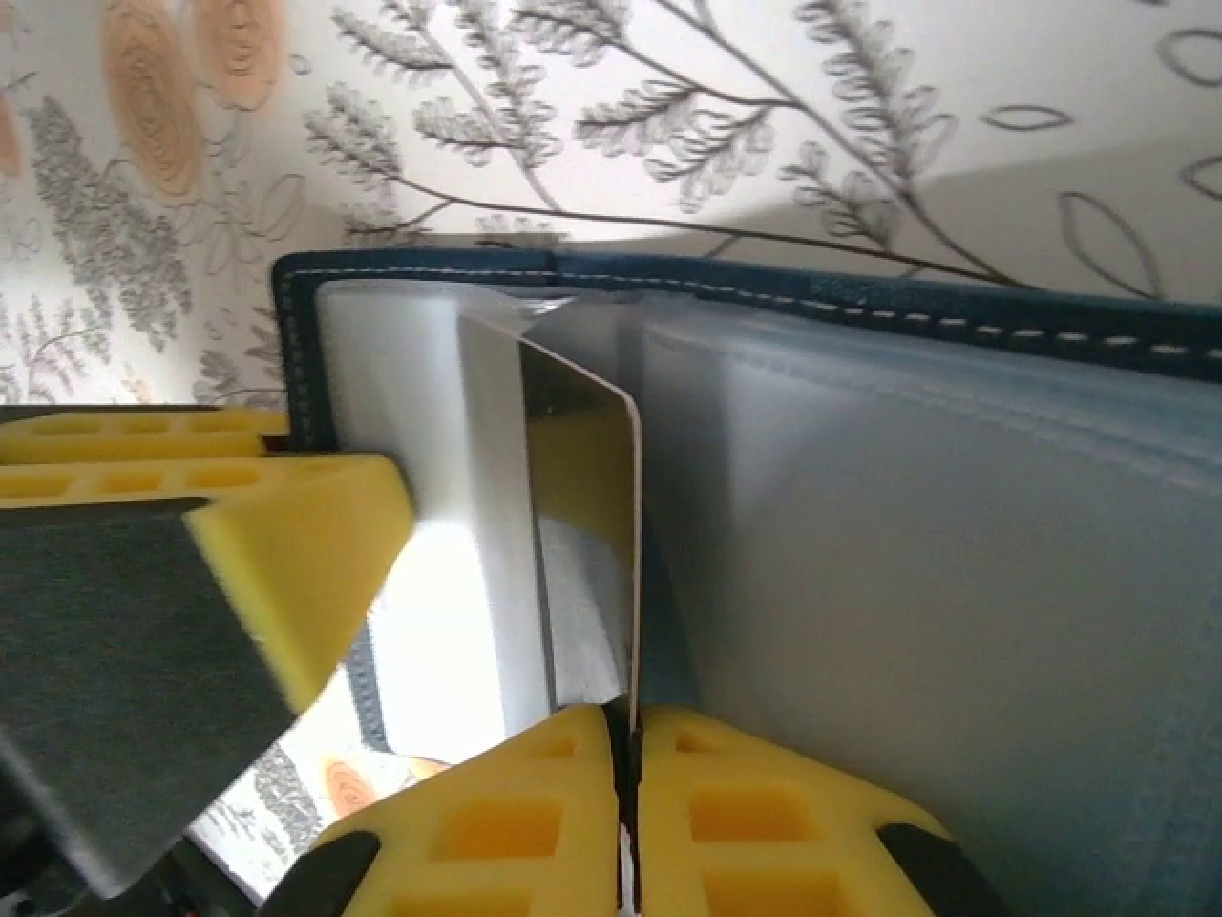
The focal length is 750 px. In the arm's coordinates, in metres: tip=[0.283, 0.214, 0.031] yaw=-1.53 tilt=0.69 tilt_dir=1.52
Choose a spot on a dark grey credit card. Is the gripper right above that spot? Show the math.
Dark grey credit card: pixel (583, 533)
Going straight down, the gripper lands at: (679, 693)
Error right in the picture ≈ -0.016 m
Error up in the picture ≈ 0.020 m
Picture right, in the arm's axes = (cos(yaw), sin(yaw)) = (cos(-1.53), sin(-1.53)) = (0.041, -0.999)
Picture up, in the arm's axes = (-sin(yaw), cos(yaw)) = (0.999, 0.041)
Move = error right × picture right + error up × picture up = -0.016 × (0.041, -0.999) + 0.020 × (0.999, 0.041) = (0.019, 0.017) m
Target = tip + move = (0.283, 0.214) + (0.019, 0.017) = (0.302, 0.231) m
Length of the move = √(0.019² + 0.017²) = 0.025 m
Lined up (within 0.02 m)? 0.025 ≥ 0.02, so no
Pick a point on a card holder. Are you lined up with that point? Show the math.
Card holder: pixel (860, 287)
Going straight down, the gripper lands at: (679, 693)
Error right in the picture ≈ 0.017 m
Error up in the picture ≈ 0.055 m
Picture right, in the arm's axes = (cos(yaw), sin(yaw)) = (cos(-1.53), sin(-1.53)) = (0.041, -0.999)
Picture up, in the arm's axes = (-sin(yaw), cos(yaw)) = (0.999, 0.041)
Move = error right × picture right + error up × picture up = 0.017 × (0.041, -0.999) + 0.055 × (0.999, 0.041) = (0.056, -0.015) m
Target = tip + move = (0.283, 0.214) + (0.056, -0.015) = (0.339, 0.199) m
Length of the move = √(0.056² + (-0.015)²) = 0.058 m
Lined up (within 0.02 m)? 0.058 ≥ 0.02, so no
